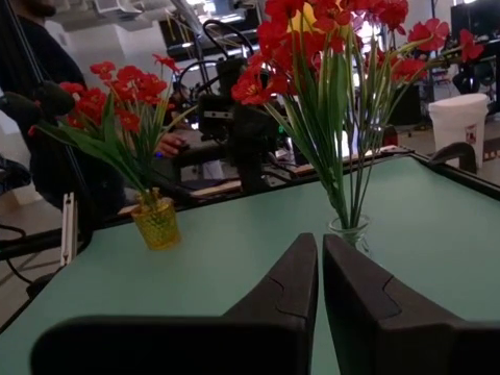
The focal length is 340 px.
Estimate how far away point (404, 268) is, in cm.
40.6
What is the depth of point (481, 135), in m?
2.900
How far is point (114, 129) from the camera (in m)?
0.506
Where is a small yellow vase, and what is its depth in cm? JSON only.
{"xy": [157, 223], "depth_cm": 57.5}
